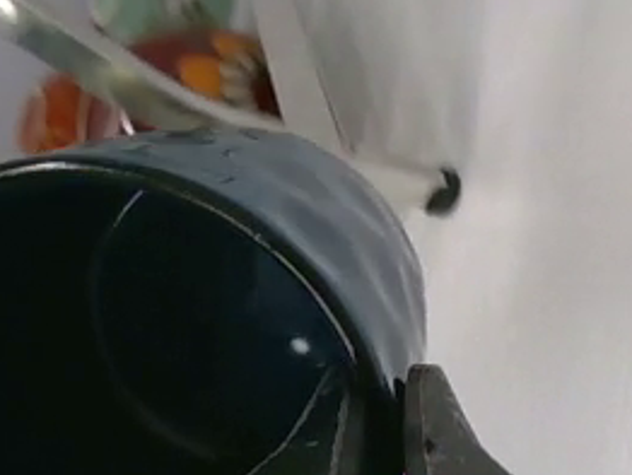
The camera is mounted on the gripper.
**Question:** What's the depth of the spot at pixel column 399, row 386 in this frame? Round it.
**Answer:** Around 5 inches.

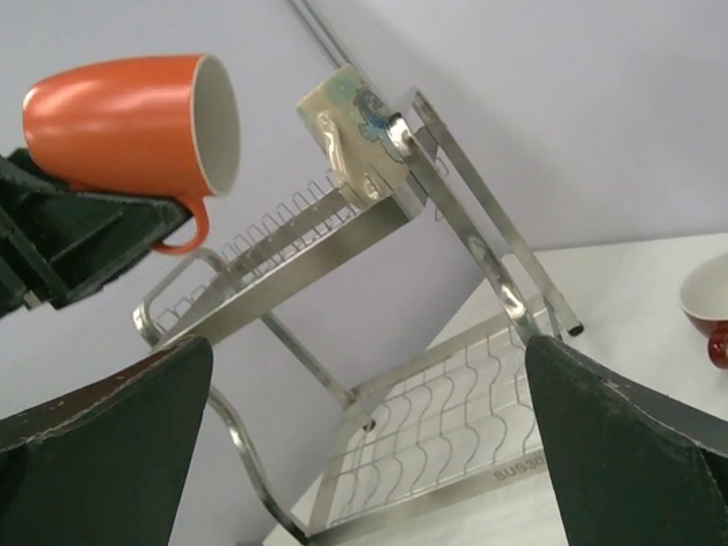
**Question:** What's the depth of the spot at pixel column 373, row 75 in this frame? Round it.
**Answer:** Around 39 inches.

